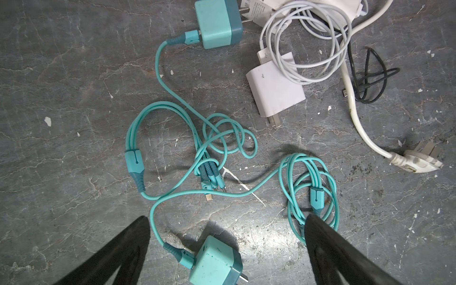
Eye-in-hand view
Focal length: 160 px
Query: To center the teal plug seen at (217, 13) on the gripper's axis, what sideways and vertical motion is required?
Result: left: 1.1cm / up: 12.1cm
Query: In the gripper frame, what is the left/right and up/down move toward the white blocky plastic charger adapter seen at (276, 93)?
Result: right: 5.2cm / up: 4.9cm
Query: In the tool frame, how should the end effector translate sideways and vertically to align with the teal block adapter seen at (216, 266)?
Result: left: 1.2cm / down: 9.9cm
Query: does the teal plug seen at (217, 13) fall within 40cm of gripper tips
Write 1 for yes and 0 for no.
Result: 1
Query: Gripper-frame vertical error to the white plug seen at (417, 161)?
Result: down: 2.7cm
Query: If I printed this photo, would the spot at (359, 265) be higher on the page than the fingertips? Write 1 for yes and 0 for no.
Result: 0
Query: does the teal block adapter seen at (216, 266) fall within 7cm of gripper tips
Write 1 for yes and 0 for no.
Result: 0
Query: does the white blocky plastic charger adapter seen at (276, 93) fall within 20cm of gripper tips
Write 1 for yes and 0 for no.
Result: 1
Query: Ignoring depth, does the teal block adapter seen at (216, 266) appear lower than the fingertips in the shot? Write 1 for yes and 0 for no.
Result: 1
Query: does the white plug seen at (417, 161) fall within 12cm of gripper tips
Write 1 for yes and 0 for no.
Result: 0
